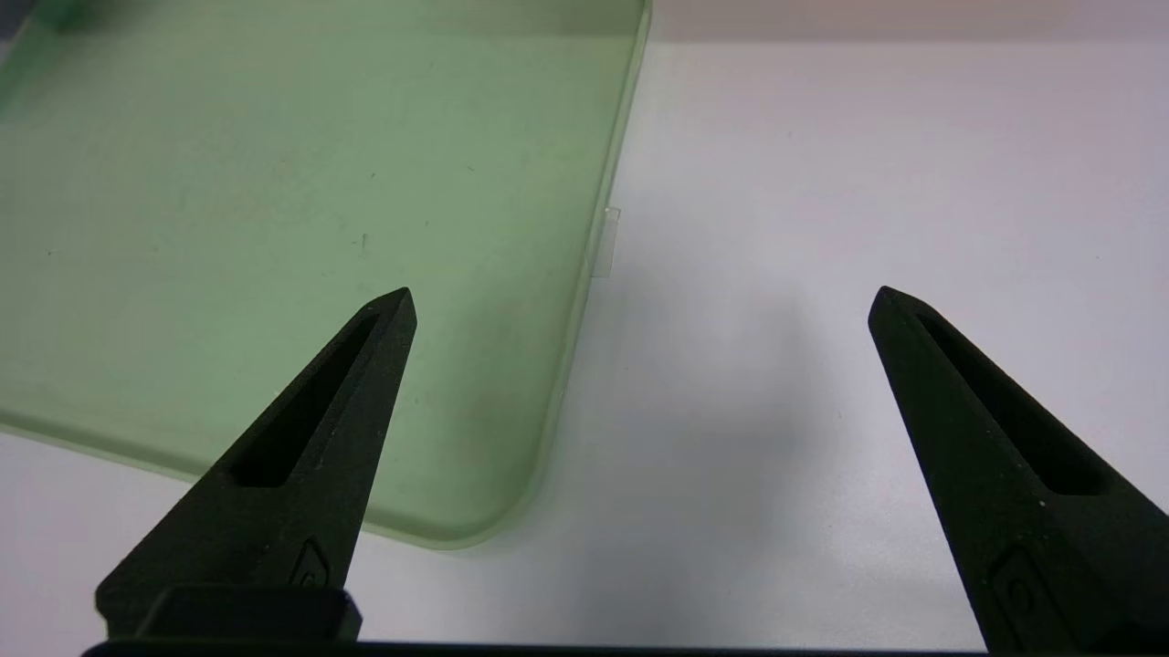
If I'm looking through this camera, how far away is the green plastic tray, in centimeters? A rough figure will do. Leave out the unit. 29
